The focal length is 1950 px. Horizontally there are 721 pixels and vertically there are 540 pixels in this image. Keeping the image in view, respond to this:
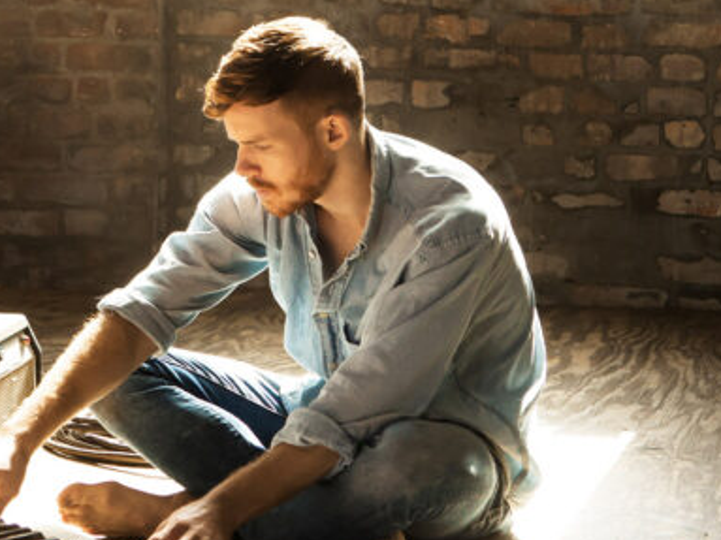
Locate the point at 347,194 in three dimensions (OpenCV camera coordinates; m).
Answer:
(-0.02, -0.12, 3.10)

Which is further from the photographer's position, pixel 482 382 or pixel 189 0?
pixel 189 0

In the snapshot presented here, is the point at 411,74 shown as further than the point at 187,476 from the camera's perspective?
Yes

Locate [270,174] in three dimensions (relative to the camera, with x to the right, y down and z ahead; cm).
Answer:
(-14, -15, 295)

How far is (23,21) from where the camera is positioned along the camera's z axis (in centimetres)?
537

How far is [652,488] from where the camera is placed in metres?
3.72

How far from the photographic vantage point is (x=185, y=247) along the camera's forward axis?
3.22m

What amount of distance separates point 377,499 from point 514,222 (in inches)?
91.0

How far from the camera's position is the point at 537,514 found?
3.55m

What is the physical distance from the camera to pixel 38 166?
214 inches

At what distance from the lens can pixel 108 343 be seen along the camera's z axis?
10.2ft

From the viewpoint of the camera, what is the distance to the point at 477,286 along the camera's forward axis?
9.92ft

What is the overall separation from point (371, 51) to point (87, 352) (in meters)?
2.36

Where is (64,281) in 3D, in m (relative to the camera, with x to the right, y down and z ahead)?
(-0.84, 0.03, 5.50)

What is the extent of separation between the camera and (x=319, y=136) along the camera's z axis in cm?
297

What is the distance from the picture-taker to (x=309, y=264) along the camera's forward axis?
3181 mm

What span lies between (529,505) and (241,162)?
3.33 ft

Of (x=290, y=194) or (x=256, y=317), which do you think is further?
(x=256, y=317)

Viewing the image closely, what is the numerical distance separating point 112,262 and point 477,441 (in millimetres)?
2501

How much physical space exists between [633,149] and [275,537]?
7.86 ft

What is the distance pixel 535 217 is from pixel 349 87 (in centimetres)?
235
